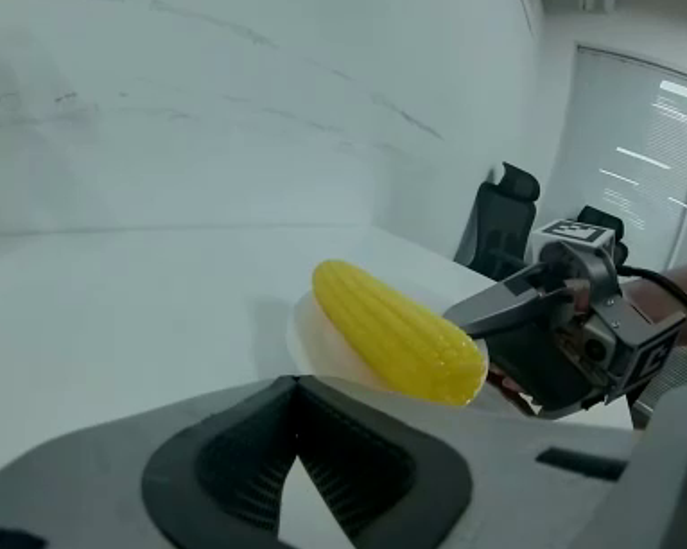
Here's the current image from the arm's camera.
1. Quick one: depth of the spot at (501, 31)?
95.5 cm
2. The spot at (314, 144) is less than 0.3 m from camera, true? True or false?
false
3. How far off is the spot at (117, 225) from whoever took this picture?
28.9 cm
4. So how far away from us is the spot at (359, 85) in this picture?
50.6 cm
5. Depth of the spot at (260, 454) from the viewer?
7.9 cm
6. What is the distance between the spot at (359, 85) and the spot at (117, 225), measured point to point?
53.8 cm
